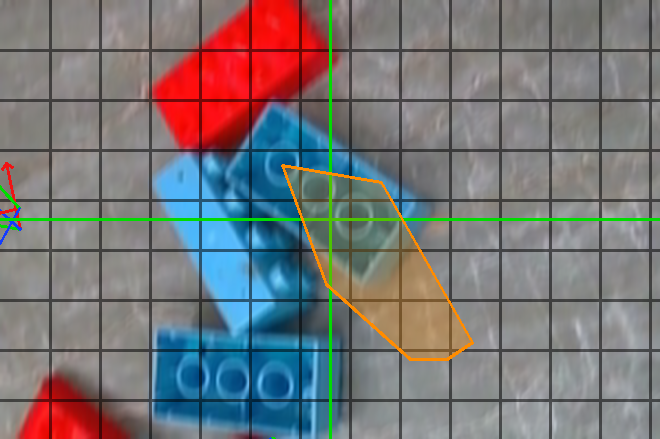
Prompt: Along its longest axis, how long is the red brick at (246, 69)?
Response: 6.5cm

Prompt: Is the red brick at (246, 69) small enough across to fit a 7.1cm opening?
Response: yep

